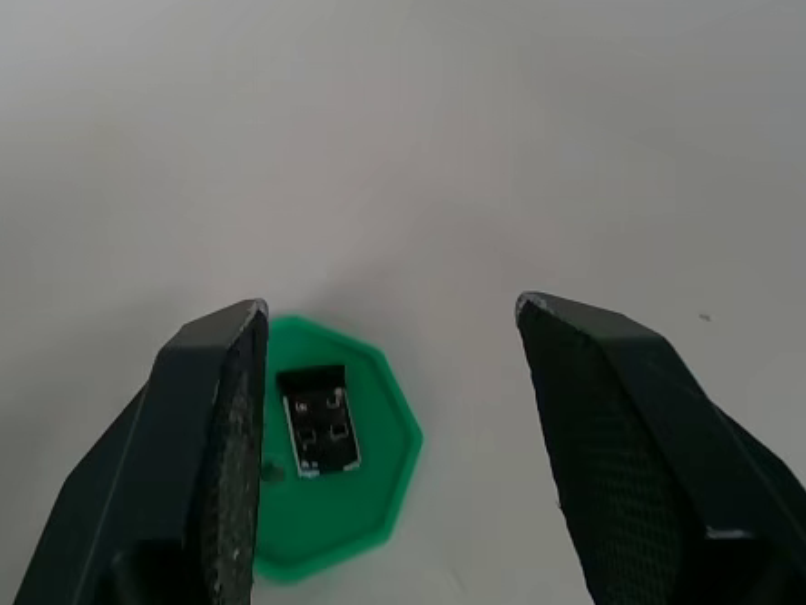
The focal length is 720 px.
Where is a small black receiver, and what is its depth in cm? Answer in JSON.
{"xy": [318, 422], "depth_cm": 13.5}
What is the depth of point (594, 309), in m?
0.09
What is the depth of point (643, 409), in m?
0.07
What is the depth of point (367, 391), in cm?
14.2
